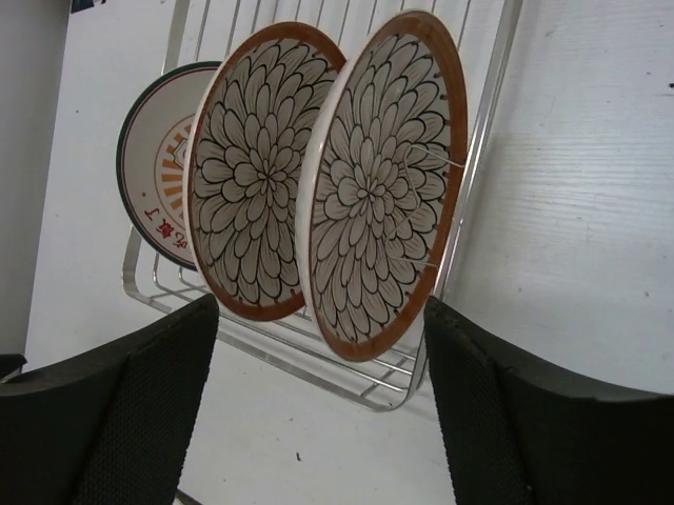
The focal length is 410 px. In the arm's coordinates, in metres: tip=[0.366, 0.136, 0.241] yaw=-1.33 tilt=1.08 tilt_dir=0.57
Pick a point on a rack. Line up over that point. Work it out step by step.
Rack: pixel (382, 383)
Going straight down, the gripper lands at: (469, 302)
Error right in the picture ~ -0.075 m
Error up in the picture ~ -0.072 m
Picture right, in the arm's axes = (cos(yaw), sin(yaw)) = (cos(-1.33), sin(-1.33)) = (0.238, -0.971)
Picture up, in the arm's axes = (-sin(yaw), cos(yaw)) = (0.971, 0.238)
Move = error right * picture right + error up * picture up = -0.075 * (0.238, -0.971) + (-0.072) * (0.971, 0.238) = (-0.088, 0.056) m
Target = tip + move = (0.366, 0.136) + (-0.088, 0.056) = (0.278, 0.192) m
Distance to move = sqrt((-0.088)**2 + 0.056**2) = 0.104 m
Lined up to begin with (within 0.02 m)? 0.104 >= 0.02, so no
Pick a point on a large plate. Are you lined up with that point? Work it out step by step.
Large plate: pixel (375, 213)
Going straight down, the gripper lands at: (469, 302)
Error right in the picture ~ -0.037 m
Error up in the picture ~ 0.060 m
Picture right, in the arm's axes = (cos(yaw), sin(yaw)) = (cos(-1.33), sin(-1.33)) = (0.238, -0.971)
Picture up, in the arm's axes = (-sin(yaw), cos(yaw)) = (0.971, 0.238)
Move = error right * picture right + error up * picture up = -0.037 * (0.238, -0.971) + 0.060 * (0.971, 0.238) = (0.049, 0.050) m
Target = tip + move = (0.366, 0.136) + (0.049, 0.050) = (0.415, 0.186) m
Distance to move = sqrt(0.049**2 + 0.050**2) = 0.070 m
Lined up (within 0.02 m)? 0.070 >= 0.02, so no
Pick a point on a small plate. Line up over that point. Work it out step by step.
Small plate: pixel (158, 123)
Going straight down, the gripper lands at: (469, 302)
Error right in the picture ~ -0.191 m
Error up in the picture ~ 0.136 m
Picture right, in the arm's axes = (cos(yaw), sin(yaw)) = (cos(-1.33), sin(-1.33)) = (0.238, -0.971)
Picture up, in the arm's axes = (-sin(yaw), cos(yaw)) = (0.971, 0.238)
Move = error right * picture right + error up * picture up = -0.191 * (0.238, -0.971) + 0.136 * (0.971, 0.238) = (0.087, 0.218) m
Target = tip + move = (0.366, 0.136) + (0.087, 0.218) = (0.453, 0.354) m
Distance to move = sqrt(0.087**2 + 0.218**2) = 0.235 m
Lined up to begin with (within 0.02 m)? 0.235 >= 0.02, so no
